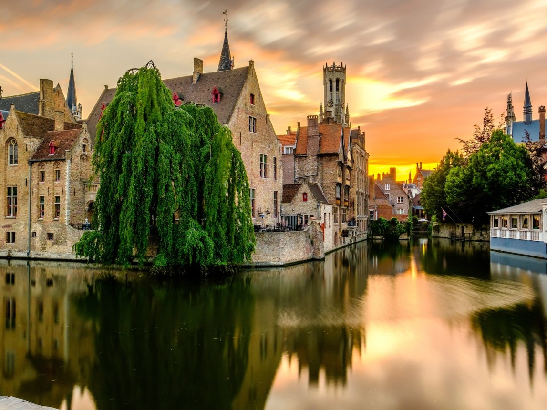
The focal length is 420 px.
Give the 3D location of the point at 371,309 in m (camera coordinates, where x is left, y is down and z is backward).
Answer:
(-3.48, 3.71, -14.74)

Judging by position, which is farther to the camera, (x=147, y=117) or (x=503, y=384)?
(x=147, y=117)

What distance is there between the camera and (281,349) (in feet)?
34.2

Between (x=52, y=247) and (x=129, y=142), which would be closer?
(x=129, y=142)

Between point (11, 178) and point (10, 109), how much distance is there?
707 cm

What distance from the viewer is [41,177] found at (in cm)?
2968

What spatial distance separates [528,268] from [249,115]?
20102 millimetres

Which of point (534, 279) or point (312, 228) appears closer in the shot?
point (534, 279)

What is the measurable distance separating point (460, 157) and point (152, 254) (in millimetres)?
46111

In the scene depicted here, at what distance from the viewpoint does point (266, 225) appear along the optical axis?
96.3ft

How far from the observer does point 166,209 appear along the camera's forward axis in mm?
19832

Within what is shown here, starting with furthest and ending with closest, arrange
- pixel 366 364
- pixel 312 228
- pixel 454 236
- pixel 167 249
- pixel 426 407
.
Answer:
pixel 454 236 > pixel 312 228 > pixel 167 249 > pixel 366 364 > pixel 426 407

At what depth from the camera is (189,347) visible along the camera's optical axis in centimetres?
1043

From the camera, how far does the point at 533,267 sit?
24.6m

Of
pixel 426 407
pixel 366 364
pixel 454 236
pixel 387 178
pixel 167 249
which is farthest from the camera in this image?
pixel 387 178

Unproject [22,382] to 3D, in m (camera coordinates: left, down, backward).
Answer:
(5.03, 3.56, -8.42)

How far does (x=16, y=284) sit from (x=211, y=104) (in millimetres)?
16014

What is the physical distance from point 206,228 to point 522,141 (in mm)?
45706

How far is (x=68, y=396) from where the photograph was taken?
308 inches

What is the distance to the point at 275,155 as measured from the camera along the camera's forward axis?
104ft

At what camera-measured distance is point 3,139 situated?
3095cm

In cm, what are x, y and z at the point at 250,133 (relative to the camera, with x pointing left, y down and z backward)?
(160, -504, -2918)

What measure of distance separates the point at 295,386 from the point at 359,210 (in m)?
44.3
